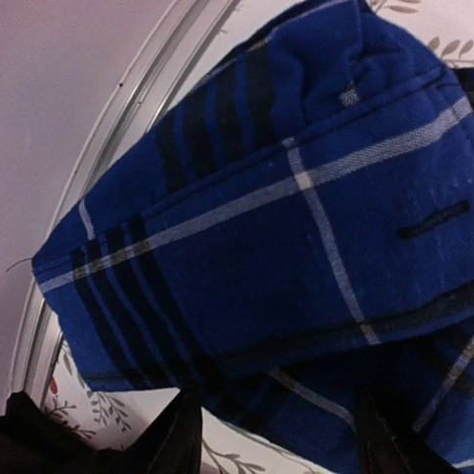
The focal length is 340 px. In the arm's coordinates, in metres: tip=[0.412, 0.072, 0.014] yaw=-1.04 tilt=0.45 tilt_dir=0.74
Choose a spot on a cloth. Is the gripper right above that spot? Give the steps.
Cloth: at (21, 441)
Where the gripper would land: (281, 395)
Gap right in the image ≈ -0.110 m
Gap up in the image ≈ -0.036 m
Image right, in the arm's axes = (cos(yaw), sin(yaw)) = (cos(-1.04), sin(-1.04)) = (0.506, -0.862)
Image up, in the arm's axes = (-sin(yaw), cos(yaw)) = (0.862, 0.506)
Move = gap right · image right + gap up · image up = -0.110 · (0.506, -0.862) + (-0.036) · (0.862, 0.506) = (-0.087, 0.077) m
Goal = tip + move = (0.412, 0.072) + (-0.087, 0.077) = (0.325, 0.149) m
Distance to move = √((-0.087)² + 0.077²) = 0.116 m
Lined up (within 0.02 m)? 0.116 ≥ 0.02, so no
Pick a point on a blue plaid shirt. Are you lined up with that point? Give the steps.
Blue plaid shirt: at (333, 227)
Where the gripper would land: (281, 395)
Gap right in the image ≈ 0.014 m
Gap up in the image ≈ 0.053 m
Image right, in the arm's axes = (cos(yaw), sin(yaw)) = (cos(-1.04), sin(-1.04)) = (0.506, -0.862)
Image up, in the arm's axes = (-sin(yaw), cos(yaw)) = (0.862, 0.506)
Move = gap right · image right + gap up · image up = 0.014 · (0.506, -0.862) + 0.053 · (0.862, 0.506) = (0.053, 0.015) m
Goal = tip + move = (0.412, 0.072) + (0.053, 0.015) = (0.465, 0.087) m
Distance to move = √(0.053² + 0.015²) = 0.055 m
Lined up (within 0.02 m)? 0.055 ≥ 0.02, so no
